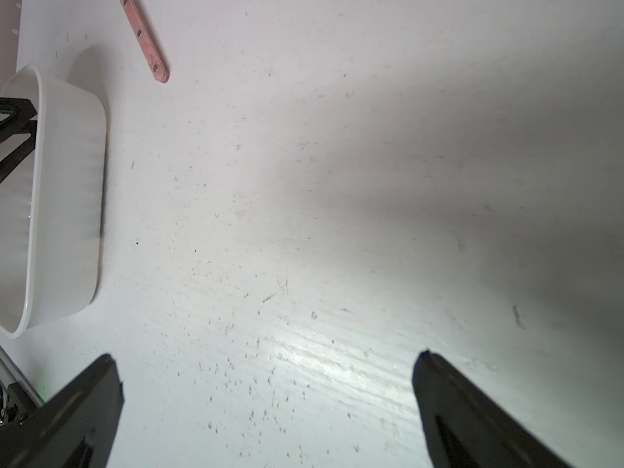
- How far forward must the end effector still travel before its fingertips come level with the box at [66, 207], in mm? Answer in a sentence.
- Along where the gripper points, the separation between its tips and the box at [66, 207] is 185 mm.
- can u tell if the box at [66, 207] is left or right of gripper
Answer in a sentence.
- To grasp the box at [66, 207], the jaws have to slide left.
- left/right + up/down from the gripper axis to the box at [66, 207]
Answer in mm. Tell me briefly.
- Move 188 mm to the left and 49 mm down.
